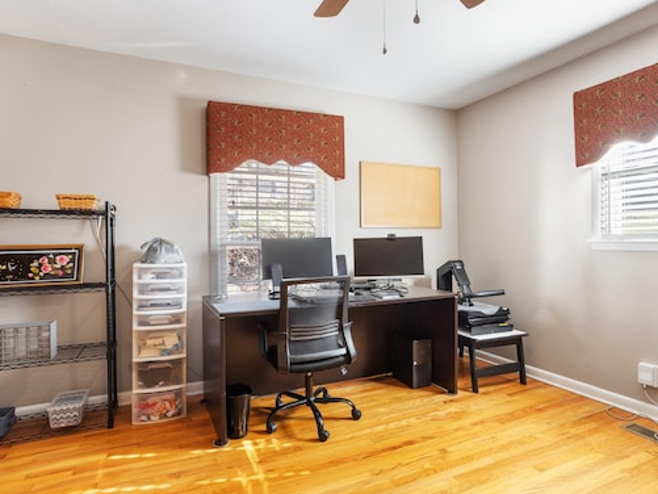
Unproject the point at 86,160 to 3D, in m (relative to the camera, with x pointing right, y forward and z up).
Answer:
(-1.68, 2.92, 0.60)

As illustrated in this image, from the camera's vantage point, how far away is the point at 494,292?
3.37m

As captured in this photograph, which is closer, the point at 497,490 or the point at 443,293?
the point at 497,490

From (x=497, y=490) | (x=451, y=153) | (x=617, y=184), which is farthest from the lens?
(x=451, y=153)

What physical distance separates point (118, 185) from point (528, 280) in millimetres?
3317

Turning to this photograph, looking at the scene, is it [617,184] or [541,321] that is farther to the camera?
[541,321]

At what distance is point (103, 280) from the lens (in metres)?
2.95

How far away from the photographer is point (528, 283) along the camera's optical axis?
3397 mm

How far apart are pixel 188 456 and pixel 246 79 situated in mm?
2716

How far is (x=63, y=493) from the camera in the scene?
1971 mm

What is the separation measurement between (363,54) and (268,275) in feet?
5.71

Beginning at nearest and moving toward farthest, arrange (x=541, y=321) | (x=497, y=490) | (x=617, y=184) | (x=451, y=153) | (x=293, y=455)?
(x=497, y=490) → (x=293, y=455) → (x=617, y=184) → (x=541, y=321) → (x=451, y=153)

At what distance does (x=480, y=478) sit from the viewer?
1.97 meters

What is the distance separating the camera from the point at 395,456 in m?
2.19

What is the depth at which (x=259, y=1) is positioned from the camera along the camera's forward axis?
2323 millimetres

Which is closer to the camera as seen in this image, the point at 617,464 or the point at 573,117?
the point at 617,464

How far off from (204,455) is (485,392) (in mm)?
2046

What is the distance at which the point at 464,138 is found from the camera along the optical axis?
4.07m

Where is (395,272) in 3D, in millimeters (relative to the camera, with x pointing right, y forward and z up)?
(558, 3325, -211)

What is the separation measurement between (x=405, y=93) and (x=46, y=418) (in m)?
3.74

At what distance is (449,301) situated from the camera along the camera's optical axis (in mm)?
3069

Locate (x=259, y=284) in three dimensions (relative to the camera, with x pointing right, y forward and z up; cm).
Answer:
(-56, 331, -30)

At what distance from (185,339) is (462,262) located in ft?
8.41
